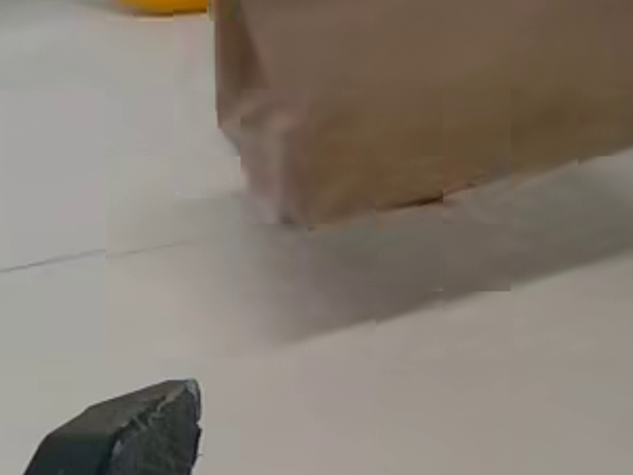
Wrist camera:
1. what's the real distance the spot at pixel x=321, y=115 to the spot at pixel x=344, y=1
3.5 cm
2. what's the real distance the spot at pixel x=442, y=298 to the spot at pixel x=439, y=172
6.2 cm
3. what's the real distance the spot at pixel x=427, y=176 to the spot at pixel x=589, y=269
10.7 cm
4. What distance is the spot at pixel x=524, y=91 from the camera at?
29.5 cm
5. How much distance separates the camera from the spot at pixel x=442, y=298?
33.6 cm
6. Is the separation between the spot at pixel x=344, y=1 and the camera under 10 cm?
Nope
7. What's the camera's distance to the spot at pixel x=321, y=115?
27.6 cm
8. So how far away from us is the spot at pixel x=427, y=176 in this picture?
29.5 cm
